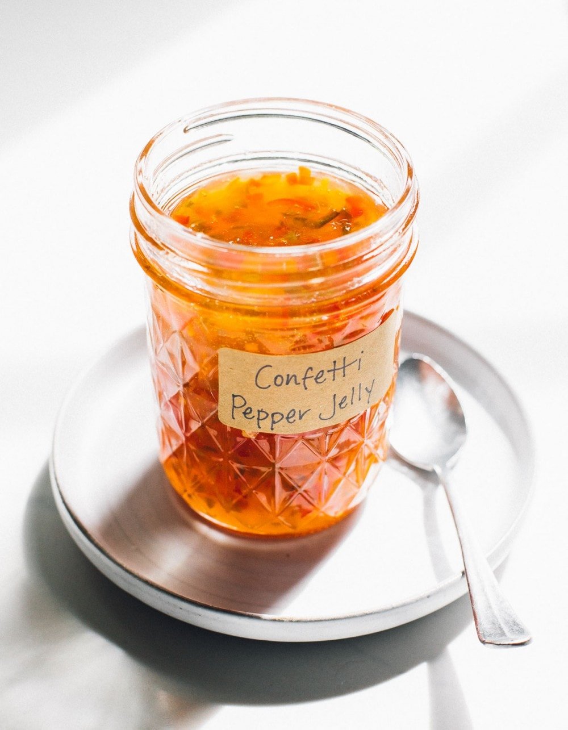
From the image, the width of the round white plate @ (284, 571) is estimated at 139 mm.
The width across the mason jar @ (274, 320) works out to 71 mm.
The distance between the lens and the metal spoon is 400 mm.
